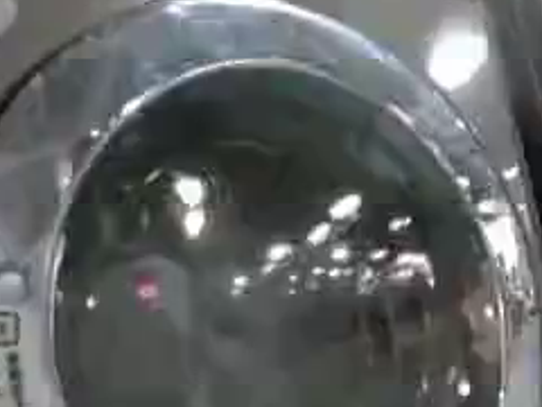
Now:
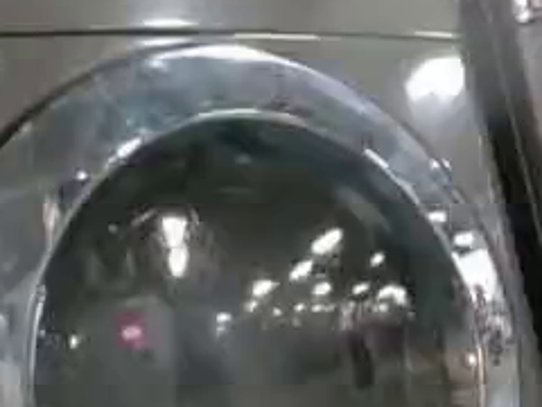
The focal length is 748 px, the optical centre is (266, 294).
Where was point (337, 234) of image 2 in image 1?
[356, 198]
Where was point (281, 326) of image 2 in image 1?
[298, 290]
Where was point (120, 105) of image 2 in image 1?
[137, 53]
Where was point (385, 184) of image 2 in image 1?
[407, 142]
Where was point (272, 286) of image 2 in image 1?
[289, 249]
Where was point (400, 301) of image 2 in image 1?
[420, 268]
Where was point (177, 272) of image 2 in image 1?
[193, 233]
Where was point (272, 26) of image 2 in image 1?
out of view
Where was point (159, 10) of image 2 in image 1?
out of view
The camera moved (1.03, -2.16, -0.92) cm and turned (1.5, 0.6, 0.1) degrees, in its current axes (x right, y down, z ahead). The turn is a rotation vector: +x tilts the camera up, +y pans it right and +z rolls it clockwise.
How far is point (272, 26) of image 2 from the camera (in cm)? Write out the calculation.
Match in image 1: out of view, so can't triangulate
Depth by eye: about 70.1 cm
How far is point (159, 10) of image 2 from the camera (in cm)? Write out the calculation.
Match in image 1: out of view, so can't triangulate
Depth by eye: about 64.5 cm
